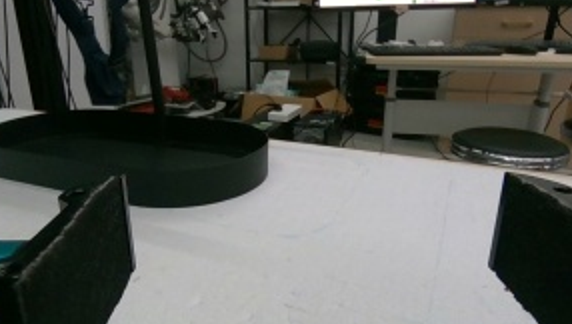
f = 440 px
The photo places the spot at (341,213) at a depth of 1 foot.
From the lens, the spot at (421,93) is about 9 feet away.
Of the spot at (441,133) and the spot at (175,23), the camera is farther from the spot at (175,23).
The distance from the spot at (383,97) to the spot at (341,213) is 9 feet.
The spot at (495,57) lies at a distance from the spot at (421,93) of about 4 feet.
